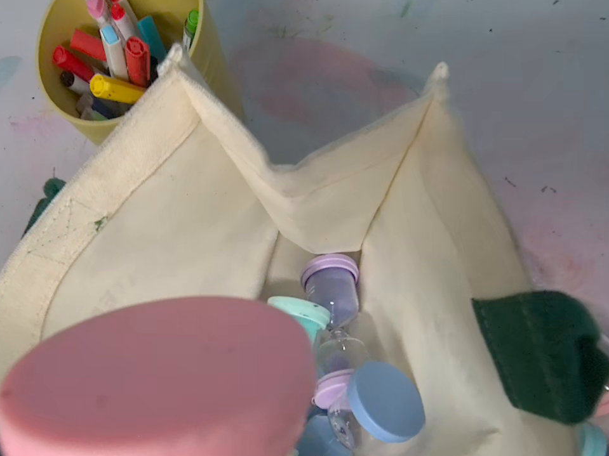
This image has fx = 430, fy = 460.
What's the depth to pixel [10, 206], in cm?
42.0 cm

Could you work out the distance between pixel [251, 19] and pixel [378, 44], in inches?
4.8 in

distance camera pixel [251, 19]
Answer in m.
0.449 m

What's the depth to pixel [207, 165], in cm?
22.4 cm

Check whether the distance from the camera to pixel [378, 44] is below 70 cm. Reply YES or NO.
YES

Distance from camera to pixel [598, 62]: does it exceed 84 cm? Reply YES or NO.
NO

